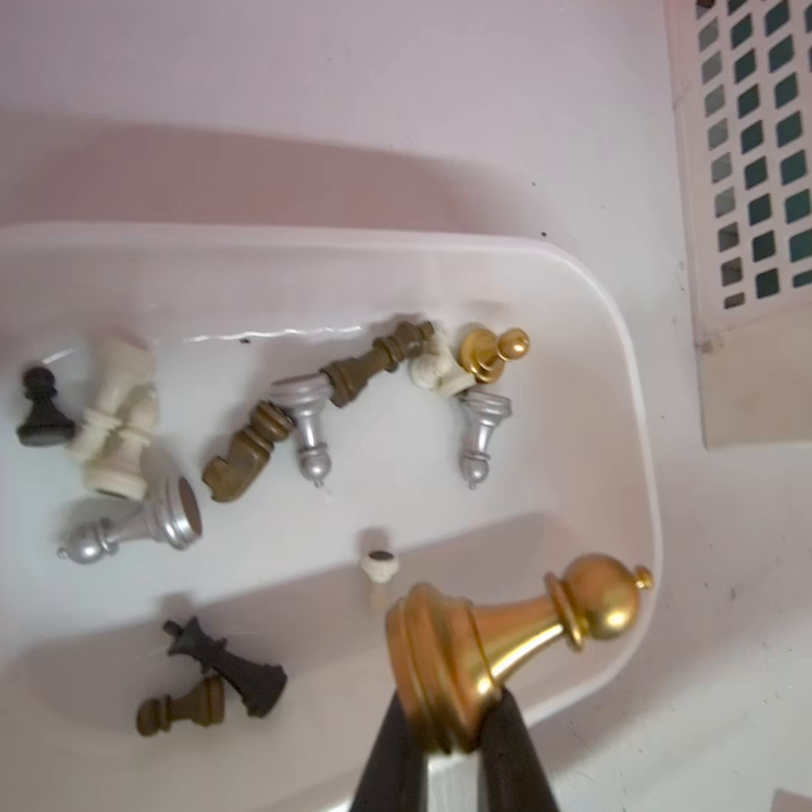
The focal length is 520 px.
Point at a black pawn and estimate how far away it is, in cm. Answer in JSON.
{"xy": [43, 409], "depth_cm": 17.2}
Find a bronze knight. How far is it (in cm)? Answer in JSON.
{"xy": [244, 455], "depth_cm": 19.6}
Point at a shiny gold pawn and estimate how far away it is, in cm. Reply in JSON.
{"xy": [506, 648], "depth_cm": 8.9}
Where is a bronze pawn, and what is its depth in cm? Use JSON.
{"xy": [181, 709], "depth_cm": 18.6}
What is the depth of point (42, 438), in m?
0.17
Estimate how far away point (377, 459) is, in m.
0.23
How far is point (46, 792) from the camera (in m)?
0.15
